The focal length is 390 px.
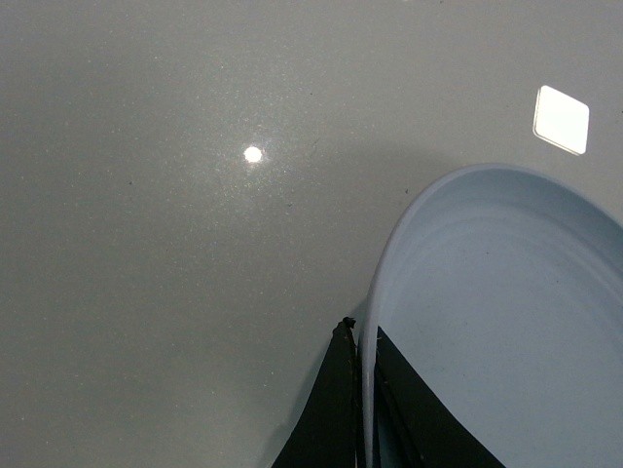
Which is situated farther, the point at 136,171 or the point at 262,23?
the point at 262,23

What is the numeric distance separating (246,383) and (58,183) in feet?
0.356

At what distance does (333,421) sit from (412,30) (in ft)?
0.737

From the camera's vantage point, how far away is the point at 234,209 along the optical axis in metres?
0.167

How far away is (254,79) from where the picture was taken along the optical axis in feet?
0.618

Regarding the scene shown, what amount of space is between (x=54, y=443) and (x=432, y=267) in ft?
0.472

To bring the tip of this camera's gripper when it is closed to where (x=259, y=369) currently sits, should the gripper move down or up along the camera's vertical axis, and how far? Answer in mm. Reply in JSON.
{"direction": "down", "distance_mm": 29}

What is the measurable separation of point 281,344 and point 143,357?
5.2 cm

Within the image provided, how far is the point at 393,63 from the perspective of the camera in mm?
213

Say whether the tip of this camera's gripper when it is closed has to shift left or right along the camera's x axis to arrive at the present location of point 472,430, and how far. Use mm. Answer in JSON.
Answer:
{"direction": "right", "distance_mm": 42}

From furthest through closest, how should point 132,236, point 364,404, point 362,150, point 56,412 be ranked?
point 362,150, point 132,236, point 56,412, point 364,404

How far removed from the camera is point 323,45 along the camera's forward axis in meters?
0.204

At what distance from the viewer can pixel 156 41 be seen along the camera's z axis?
18.1 centimetres

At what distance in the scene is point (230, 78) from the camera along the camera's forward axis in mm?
185

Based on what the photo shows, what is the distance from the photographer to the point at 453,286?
0.465ft

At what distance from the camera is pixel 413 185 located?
0.194 m

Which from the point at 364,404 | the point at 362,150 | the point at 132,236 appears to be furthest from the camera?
the point at 362,150

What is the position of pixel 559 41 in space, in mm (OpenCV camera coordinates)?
(164, -131, 256)

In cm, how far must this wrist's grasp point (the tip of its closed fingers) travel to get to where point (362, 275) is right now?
7.1

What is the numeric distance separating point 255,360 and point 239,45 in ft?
0.490

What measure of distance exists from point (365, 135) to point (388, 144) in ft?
0.043

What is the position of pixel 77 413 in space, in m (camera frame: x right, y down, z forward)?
(-0.082, 0.061, 0.134)

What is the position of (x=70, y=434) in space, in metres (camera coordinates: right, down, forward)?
(-0.083, 0.067, 0.132)

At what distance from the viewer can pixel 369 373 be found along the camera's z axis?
0.082 m

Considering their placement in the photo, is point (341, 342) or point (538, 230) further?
point (538, 230)

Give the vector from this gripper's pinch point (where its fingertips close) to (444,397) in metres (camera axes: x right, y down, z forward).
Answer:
(0.033, 0.029, 0.021)

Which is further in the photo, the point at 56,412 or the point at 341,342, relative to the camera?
the point at 56,412
